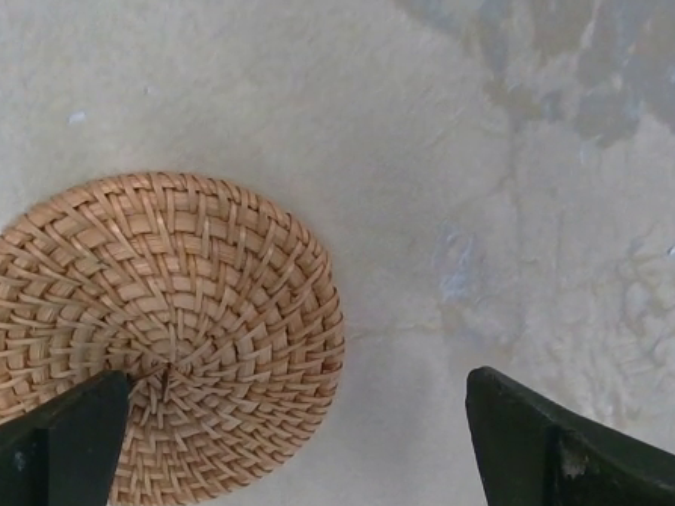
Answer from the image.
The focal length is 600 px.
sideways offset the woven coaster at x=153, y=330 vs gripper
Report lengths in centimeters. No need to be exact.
left: 4 centimeters
